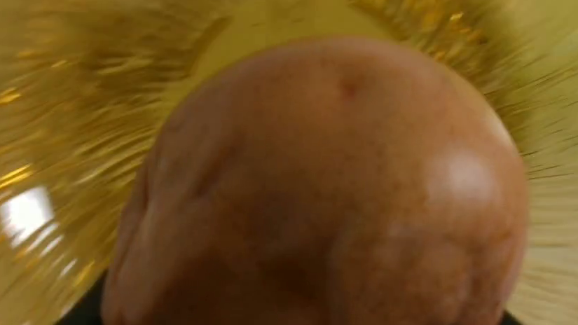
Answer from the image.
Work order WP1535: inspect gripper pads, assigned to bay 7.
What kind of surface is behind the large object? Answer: It is a shiny, ridged, amber-yellow surface that looks like a glass dish.
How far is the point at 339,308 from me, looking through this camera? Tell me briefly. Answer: 0.074 m, roughly.
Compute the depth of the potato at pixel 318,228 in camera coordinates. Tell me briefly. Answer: Somewhere near 0.075 m.
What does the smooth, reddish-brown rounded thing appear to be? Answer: It looks like a potato.
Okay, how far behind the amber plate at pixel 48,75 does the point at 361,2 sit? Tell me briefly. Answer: 0.035 m farther.
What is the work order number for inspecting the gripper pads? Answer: The work order number is WP1535.
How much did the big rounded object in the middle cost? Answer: Can't tell from the photo.
